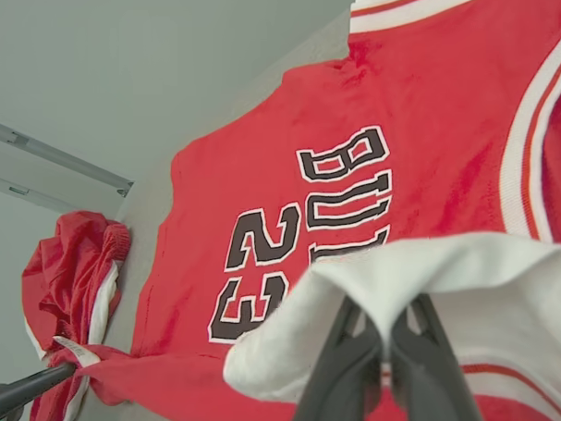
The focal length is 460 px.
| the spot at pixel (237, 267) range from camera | 31 centimetres |
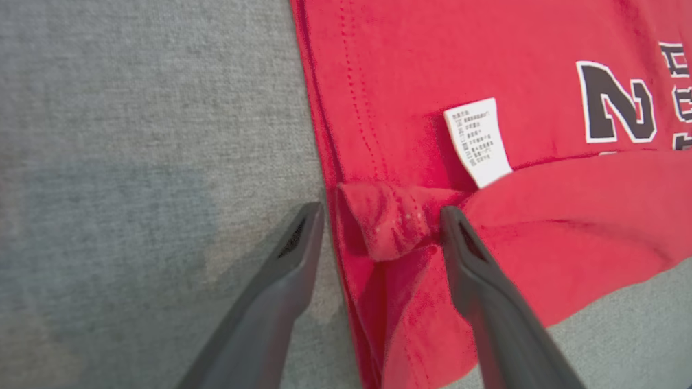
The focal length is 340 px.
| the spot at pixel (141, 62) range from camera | 9 centimetres |
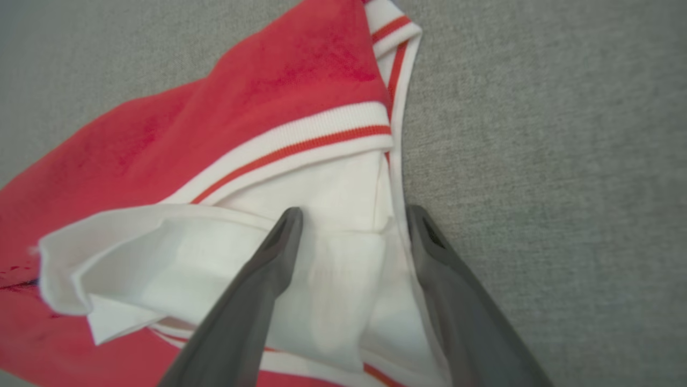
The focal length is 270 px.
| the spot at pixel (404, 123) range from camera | 10 centimetres |
